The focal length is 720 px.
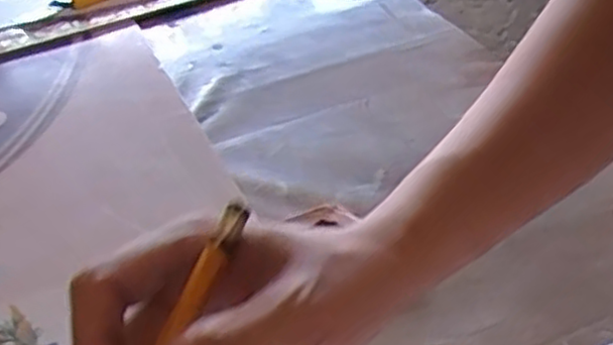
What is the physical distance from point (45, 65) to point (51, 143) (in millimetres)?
110

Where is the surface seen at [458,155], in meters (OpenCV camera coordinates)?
(0.068, -0.007, 0.327)

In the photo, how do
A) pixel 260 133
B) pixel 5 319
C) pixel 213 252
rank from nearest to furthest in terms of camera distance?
pixel 213 252 < pixel 5 319 < pixel 260 133

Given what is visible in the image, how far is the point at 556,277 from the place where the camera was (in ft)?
1.446

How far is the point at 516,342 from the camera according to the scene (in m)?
0.399

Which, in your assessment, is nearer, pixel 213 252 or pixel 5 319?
pixel 213 252

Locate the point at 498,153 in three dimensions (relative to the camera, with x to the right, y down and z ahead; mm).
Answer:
(87, -8, 329)

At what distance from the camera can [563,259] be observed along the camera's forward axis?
452mm

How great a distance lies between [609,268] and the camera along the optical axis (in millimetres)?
438

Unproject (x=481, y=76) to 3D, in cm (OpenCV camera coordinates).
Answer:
(14.1, -7.6, 59.5)

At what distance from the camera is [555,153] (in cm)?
34.3

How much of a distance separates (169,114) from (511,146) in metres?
0.307

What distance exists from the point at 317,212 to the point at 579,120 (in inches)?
7.06

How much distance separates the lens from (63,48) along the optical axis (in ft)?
2.090

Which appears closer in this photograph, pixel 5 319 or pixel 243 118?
pixel 5 319

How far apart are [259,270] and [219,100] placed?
342 millimetres

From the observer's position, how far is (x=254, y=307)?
0.237 meters

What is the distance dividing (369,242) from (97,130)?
329 mm

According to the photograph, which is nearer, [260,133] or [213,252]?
[213,252]

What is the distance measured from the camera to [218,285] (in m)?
0.251

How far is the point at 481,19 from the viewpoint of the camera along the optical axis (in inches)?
87.75

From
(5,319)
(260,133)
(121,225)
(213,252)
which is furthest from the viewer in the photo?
(260,133)

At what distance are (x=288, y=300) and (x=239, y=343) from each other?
0.075ft
